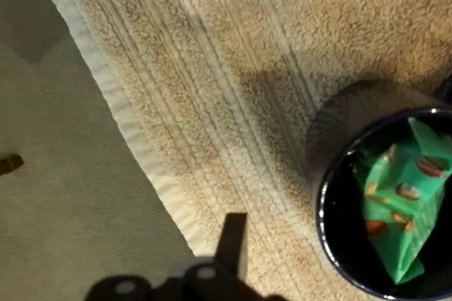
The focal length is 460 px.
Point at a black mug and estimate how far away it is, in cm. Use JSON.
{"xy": [360, 121], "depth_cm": 18.3}
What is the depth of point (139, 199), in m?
1.107
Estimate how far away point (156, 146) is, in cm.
27.4
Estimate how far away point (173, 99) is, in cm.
26.5
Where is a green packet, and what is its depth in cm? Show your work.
Location: (404, 174)
Endpoints: (362, 187), (438, 211)
Size in the image = √((438 - 362)² + (211 - 187)²) = 80 px
Real size ≈ 3.6 cm
Depth = focal length · real size / size in the image = 460 · 3.6 / 80 = 20.7 cm
